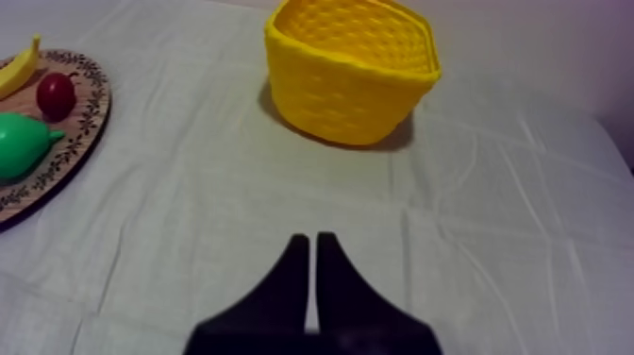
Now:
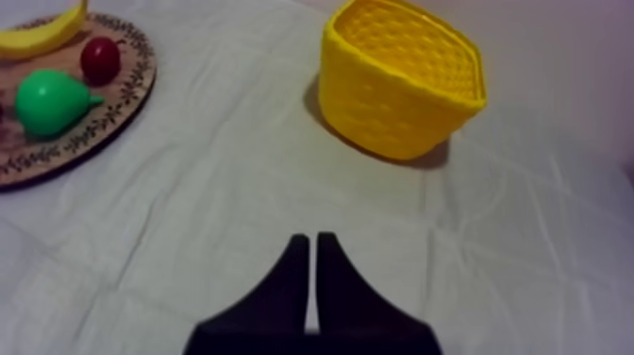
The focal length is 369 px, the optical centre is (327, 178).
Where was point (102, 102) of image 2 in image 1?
[62, 136]
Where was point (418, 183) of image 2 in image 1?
[385, 165]
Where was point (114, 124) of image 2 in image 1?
[77, 155]
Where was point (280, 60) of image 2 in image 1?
[232, 66]
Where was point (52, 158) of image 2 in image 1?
[22, 198]
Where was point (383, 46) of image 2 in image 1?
[333, 35]
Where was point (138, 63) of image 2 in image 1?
[93, 92]
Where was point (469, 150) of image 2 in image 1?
[434, 125]
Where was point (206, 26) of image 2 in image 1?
[156, 44]
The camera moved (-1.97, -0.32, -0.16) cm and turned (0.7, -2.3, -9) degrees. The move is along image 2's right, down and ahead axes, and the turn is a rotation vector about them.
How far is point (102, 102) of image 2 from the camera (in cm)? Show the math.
Same point in image 1: (62, 136)
Lens distortion: too large to triangulate
Depth by eye ≈ 31.4 cm
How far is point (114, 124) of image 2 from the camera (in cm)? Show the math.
Same point in image 1: (77, 155)
Lens distortion: too large to triangulate
Depth by eye ≈ 30.1 cm
